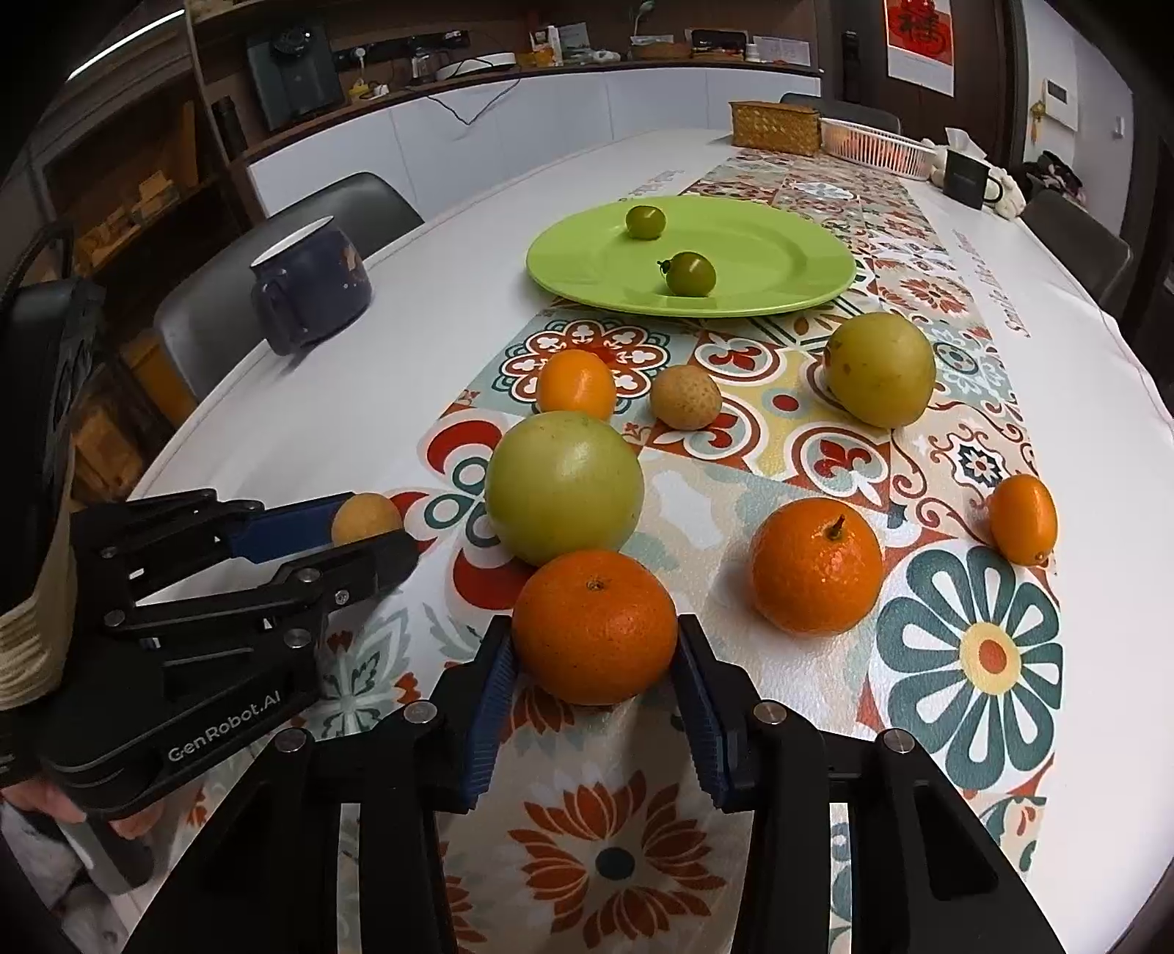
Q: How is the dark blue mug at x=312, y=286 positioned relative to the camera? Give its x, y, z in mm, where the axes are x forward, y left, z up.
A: (255, 206, 160)
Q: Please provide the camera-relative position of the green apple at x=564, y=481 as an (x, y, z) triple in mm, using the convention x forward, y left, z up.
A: (121, 8, 6)
